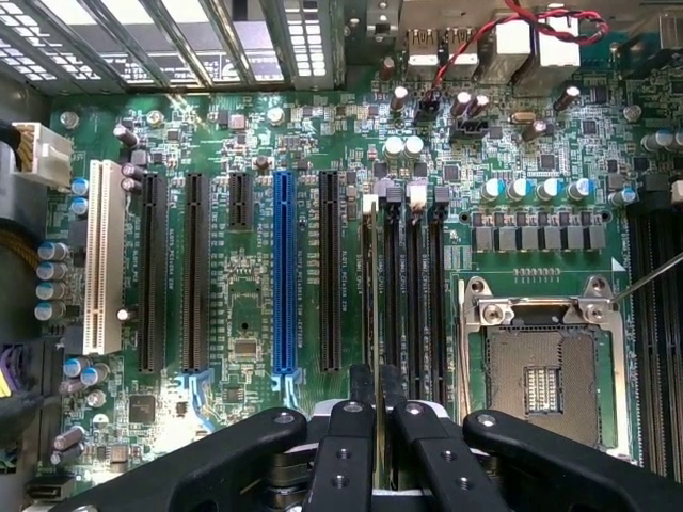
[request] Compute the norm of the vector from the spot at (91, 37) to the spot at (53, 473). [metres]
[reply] 0.19
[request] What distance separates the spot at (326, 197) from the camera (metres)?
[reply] 0.19
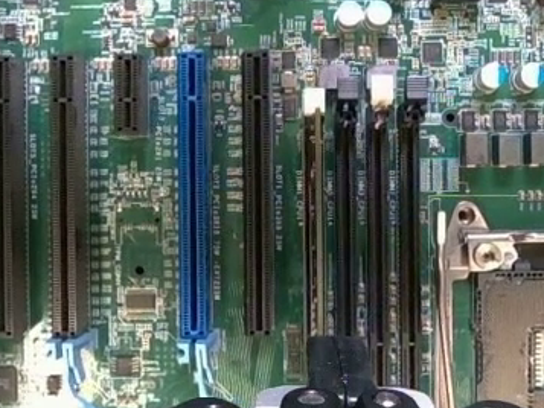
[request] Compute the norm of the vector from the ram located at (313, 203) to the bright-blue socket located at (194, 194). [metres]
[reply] 0.04
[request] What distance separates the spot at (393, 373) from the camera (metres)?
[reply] 0.19
